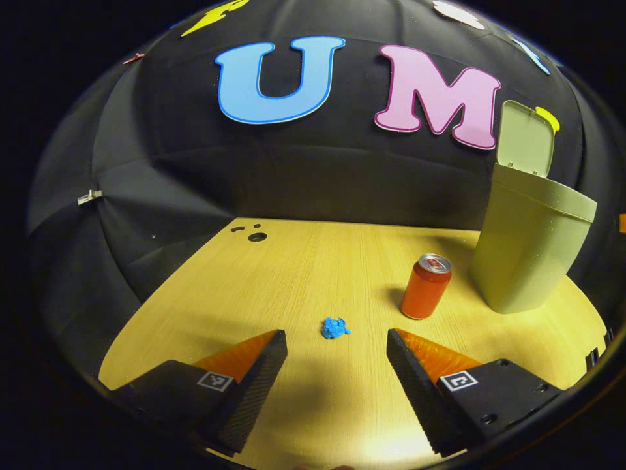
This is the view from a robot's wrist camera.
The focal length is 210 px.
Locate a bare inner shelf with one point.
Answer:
I don't see a bare inner shelf.
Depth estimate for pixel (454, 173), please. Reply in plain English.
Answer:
In camera coordinates, pixel (454, 173) has a depth of 18.2 inches.
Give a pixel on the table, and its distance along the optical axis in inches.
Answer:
(305, 274), 16.6 inches
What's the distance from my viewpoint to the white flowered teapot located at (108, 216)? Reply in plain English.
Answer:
I don't see the white flowered teapot anywhere in the frame.
